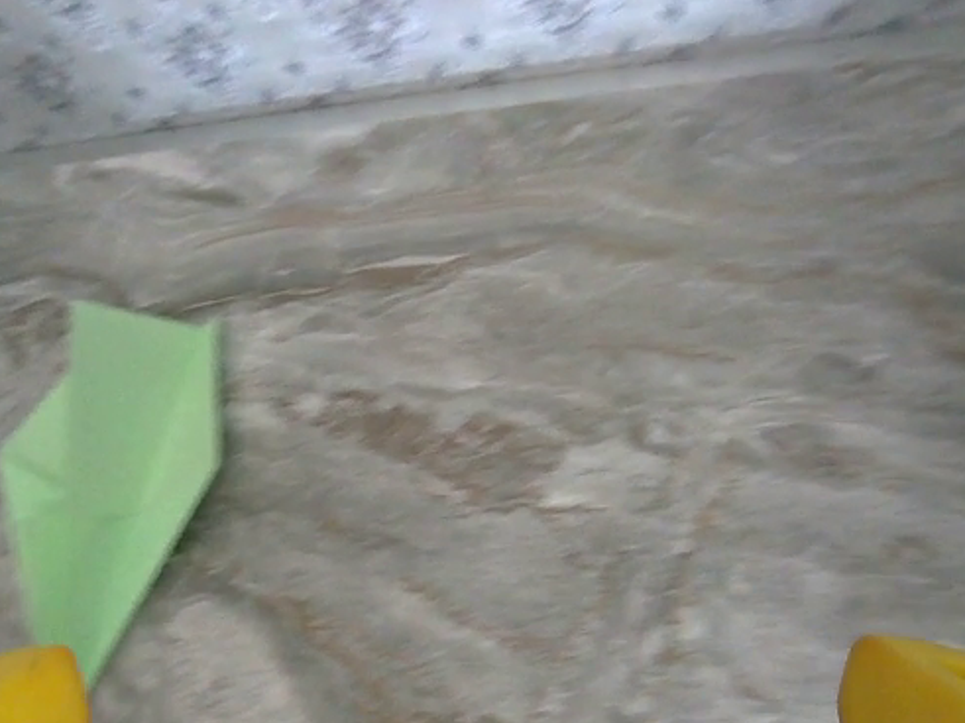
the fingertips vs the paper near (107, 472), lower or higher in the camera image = lower
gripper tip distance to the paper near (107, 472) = 34.3 centimetres
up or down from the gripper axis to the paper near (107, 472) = down
